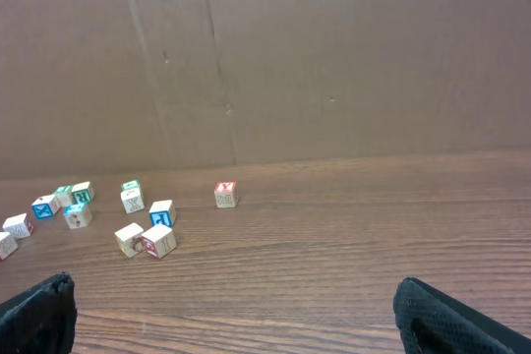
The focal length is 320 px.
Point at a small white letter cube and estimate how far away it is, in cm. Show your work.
Location: (129, 235)
Edge pixels: (126, 227), (138, 252)
Size in pixels = √((138 − 126)² + (252 − 227)²) = 28 px
Physical size ≈ 3.7 cm
Distance = focal length × physical size / size in pixels = 320 × 3.7 / 28 = 42.3 cm
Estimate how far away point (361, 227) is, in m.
0.412
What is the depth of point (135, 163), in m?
0.720
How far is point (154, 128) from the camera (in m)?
0.667
